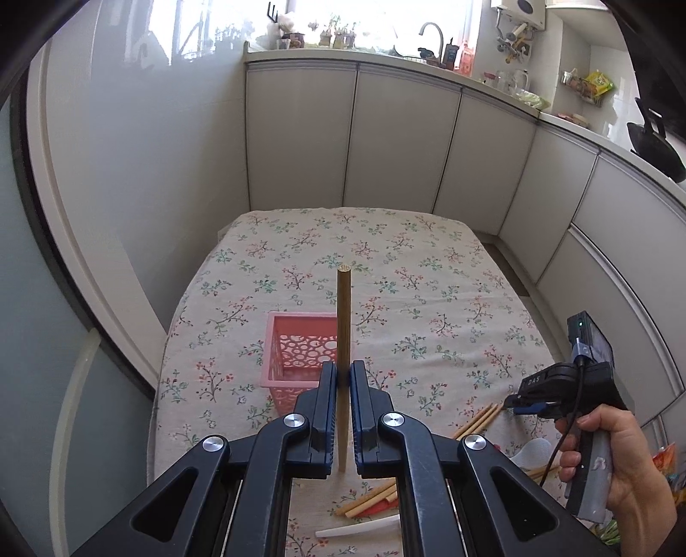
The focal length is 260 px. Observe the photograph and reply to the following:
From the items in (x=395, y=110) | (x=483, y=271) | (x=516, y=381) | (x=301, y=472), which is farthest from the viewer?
(x=395, y=110)

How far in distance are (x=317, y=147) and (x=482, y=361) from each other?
2.984ft

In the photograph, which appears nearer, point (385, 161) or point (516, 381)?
point (516, 381)

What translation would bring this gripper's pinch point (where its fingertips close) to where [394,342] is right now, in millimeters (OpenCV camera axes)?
(69, 23, 228)

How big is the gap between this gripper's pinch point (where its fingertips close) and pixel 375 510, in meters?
0.19

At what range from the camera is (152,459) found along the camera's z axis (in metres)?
0.20

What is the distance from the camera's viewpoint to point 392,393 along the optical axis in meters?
0.30

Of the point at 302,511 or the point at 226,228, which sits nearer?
the point at 302,511

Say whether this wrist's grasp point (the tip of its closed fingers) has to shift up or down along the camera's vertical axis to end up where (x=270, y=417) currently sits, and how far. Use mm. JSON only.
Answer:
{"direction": "down", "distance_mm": 94}

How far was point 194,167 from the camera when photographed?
0.52m

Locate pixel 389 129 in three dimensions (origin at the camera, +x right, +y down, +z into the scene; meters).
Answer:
(0.170, -0.643, 0.828)

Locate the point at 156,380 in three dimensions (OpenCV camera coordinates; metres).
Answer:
(-0.237, 0.100, 0.261)

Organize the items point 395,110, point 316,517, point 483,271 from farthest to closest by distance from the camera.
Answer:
point 395,110 → point 483,271 → point 316,517

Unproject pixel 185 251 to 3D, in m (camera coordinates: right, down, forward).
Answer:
(-0.385, -0.120, 0.552)

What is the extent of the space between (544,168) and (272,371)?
121.8cm

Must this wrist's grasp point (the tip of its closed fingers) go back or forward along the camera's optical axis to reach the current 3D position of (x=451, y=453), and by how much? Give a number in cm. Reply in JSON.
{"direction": "back", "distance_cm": 6.4}

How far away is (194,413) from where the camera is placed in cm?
24.9

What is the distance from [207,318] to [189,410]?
13.8 centimetres

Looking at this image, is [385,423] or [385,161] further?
[385,161]

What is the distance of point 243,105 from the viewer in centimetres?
72.2

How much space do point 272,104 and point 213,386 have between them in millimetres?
947

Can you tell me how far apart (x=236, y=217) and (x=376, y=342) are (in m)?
0.80

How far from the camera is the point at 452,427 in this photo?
27.6 centimetres

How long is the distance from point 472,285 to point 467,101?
31.89 inches

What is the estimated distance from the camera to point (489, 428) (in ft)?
0.90

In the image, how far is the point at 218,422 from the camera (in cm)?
25.0

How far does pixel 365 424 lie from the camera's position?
81 mm
